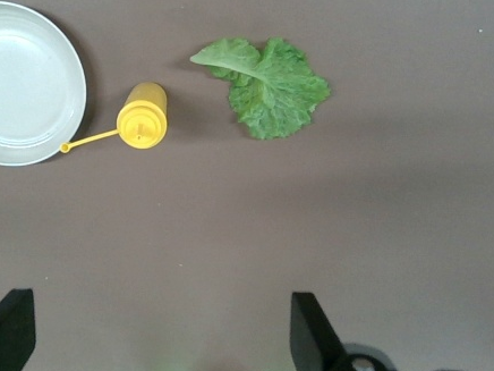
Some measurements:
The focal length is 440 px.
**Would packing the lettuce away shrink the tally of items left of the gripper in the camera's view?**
no

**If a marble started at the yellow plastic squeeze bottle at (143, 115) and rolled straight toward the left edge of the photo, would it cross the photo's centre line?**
no

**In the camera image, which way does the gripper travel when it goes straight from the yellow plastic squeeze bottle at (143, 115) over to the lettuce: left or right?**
right

